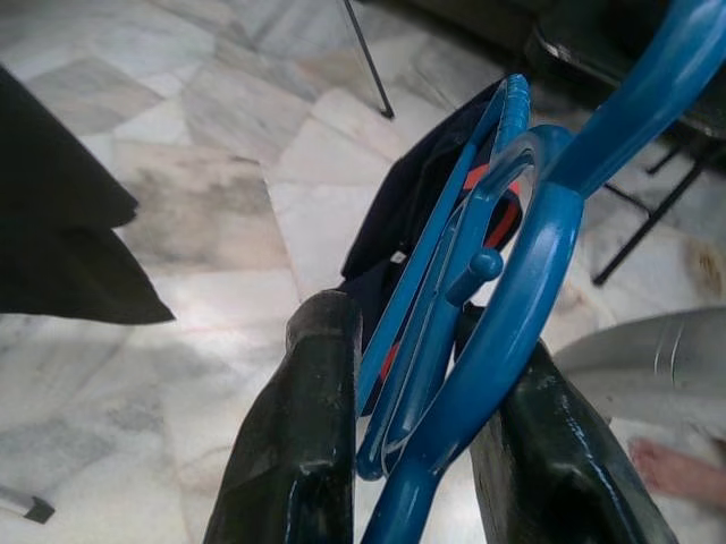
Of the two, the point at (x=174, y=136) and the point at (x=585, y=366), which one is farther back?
The farther one is the point at (x=174, y=136).
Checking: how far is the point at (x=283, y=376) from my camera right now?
7cm from the camera.
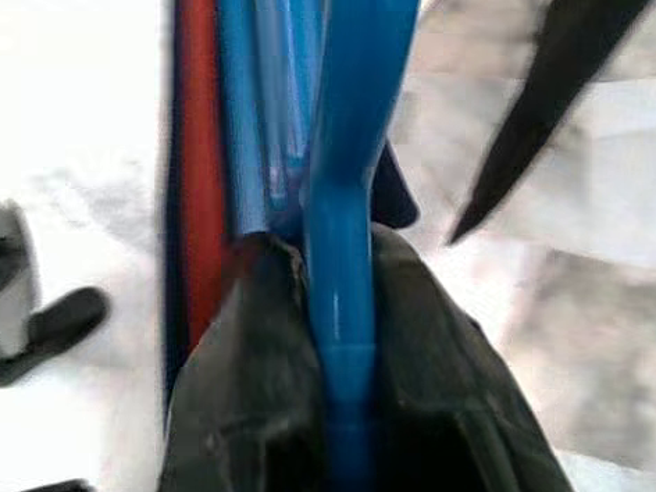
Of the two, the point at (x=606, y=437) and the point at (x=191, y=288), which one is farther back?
The farther one is the point at (x=606, y=437).
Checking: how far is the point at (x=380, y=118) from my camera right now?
6cm from the camera.
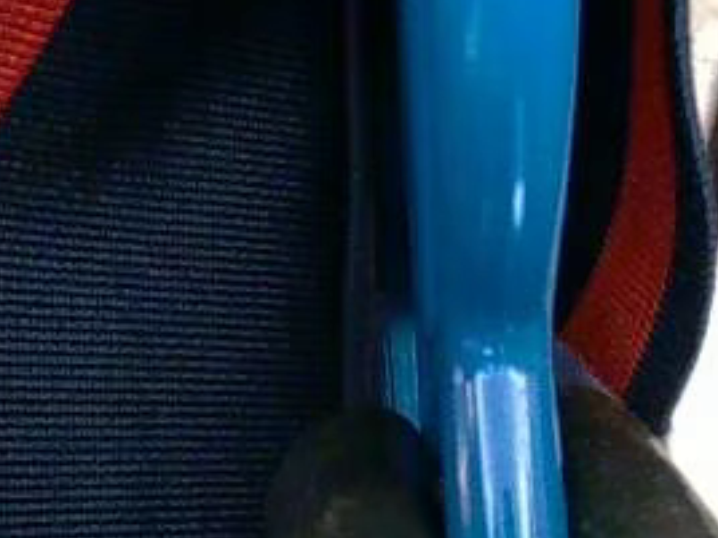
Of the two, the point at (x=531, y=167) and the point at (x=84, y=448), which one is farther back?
The farther one is the point at (x=84, y=448).
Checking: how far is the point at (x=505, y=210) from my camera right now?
7cm from the camera.
